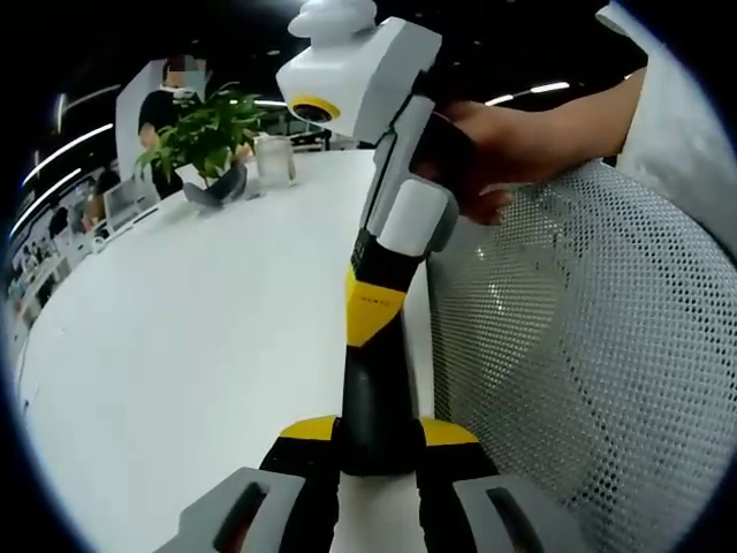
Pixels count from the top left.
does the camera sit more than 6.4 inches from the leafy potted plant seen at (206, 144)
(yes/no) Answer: yes
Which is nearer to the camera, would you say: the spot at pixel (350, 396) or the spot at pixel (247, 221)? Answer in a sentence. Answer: That's the spot at pixel (350, 396).
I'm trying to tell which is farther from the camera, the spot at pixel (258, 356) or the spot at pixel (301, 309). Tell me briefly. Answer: Farther: the spot at pixel (301, 309)
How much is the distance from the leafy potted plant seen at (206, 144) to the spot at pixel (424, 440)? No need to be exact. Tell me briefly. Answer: Straight line: 26 inches.
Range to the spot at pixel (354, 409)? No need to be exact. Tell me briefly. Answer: About 4 inches from the camera.
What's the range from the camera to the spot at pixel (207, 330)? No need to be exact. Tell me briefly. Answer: Maybe 7 inches.
